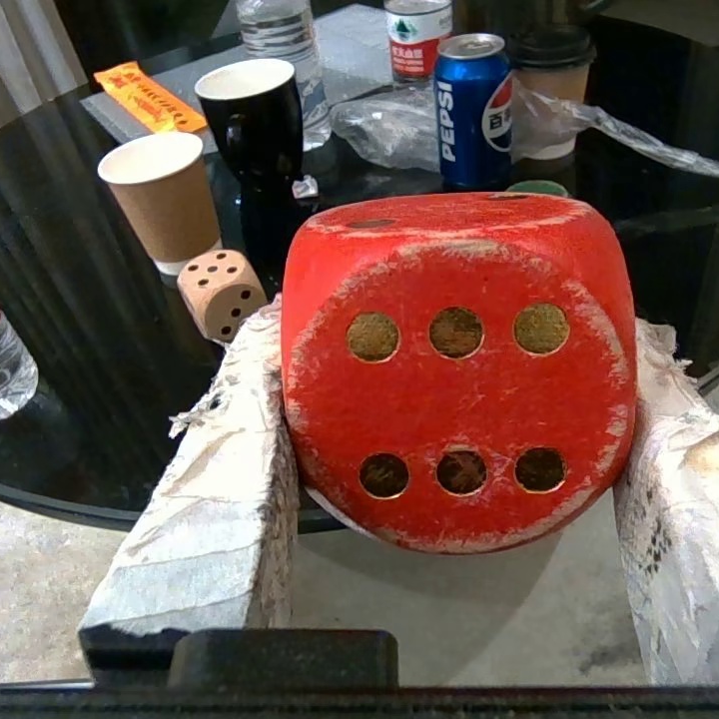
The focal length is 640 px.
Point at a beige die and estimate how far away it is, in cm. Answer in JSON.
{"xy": [222, 293], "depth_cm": 44.4}
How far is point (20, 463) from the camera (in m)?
0.409
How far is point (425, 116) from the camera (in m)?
0.614
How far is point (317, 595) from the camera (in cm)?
78.6
